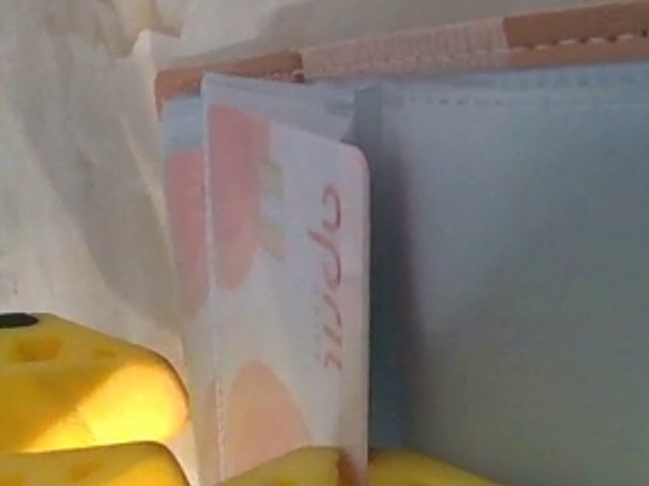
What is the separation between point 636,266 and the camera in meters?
0.077

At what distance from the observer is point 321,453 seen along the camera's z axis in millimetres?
90

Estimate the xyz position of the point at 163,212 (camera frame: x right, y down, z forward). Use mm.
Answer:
(-33, -6, 183)

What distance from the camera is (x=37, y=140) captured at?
25.0 cm

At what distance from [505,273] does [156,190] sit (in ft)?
0.354

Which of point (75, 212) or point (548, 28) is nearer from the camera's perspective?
point (548, 28)

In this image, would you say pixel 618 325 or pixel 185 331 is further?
pixel 185 331

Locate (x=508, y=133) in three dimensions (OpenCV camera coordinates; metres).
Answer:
(0.018, -0.011, 0.088)

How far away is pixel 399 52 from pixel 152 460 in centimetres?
7.9

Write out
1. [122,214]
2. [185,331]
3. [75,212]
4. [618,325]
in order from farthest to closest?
[75,212] > [122,214] > [185,331] > [618,325]

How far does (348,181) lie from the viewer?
0.296 ft

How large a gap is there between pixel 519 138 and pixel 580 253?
0.042 feet

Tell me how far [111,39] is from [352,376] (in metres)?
0.120

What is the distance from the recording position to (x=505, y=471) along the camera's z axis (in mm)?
96

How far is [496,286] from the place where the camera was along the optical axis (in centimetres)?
9.2

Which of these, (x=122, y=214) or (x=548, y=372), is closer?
(x=548, y=372)

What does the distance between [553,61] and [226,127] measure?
5.0 centimetres

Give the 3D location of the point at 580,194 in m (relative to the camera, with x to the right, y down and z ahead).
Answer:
(0.024, -0.005, 0.081)

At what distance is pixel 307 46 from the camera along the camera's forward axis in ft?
0.416

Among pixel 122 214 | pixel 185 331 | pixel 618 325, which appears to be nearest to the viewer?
pixel 618 325

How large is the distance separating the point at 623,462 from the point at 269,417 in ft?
0.170

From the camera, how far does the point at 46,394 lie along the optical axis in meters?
0.173

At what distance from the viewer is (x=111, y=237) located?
212 millimetres
